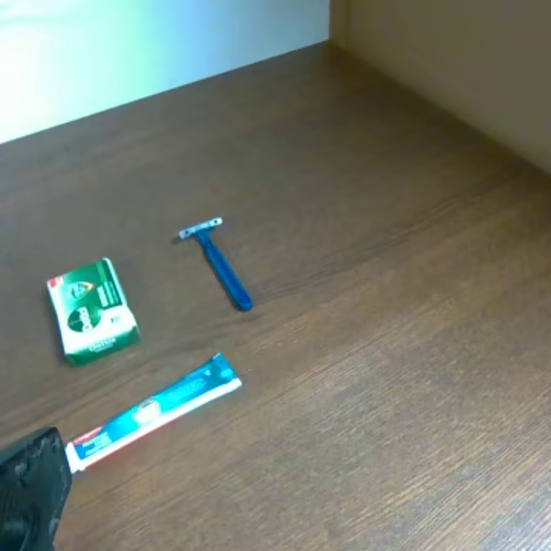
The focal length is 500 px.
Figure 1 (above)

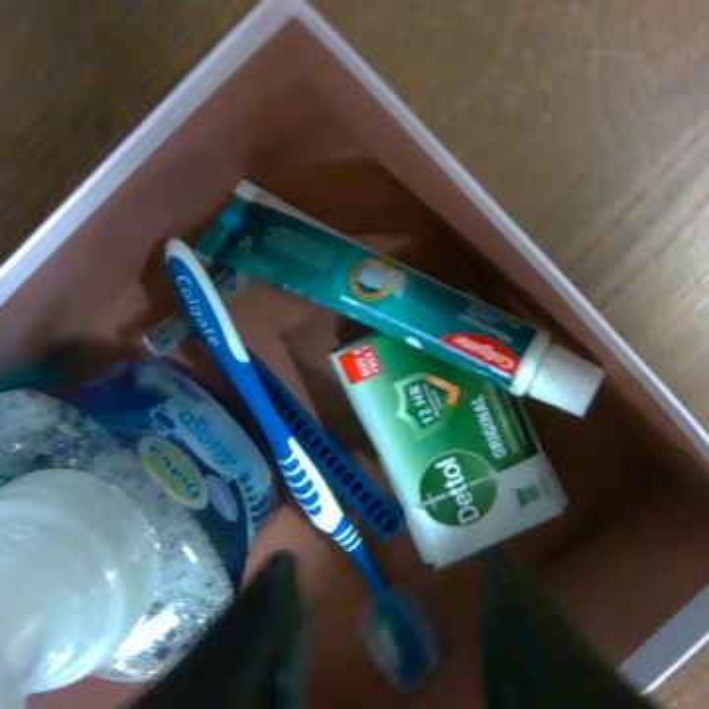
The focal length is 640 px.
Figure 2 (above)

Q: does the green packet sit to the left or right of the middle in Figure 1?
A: left
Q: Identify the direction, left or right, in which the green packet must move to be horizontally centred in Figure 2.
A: left
